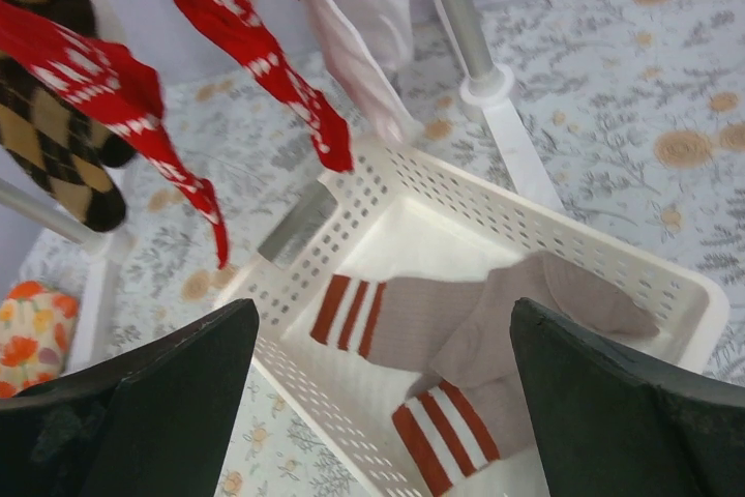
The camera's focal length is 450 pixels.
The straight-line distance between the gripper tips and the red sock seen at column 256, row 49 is 17.5 cm.
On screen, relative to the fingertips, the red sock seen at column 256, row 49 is higher.
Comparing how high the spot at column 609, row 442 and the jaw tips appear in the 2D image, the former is lower.
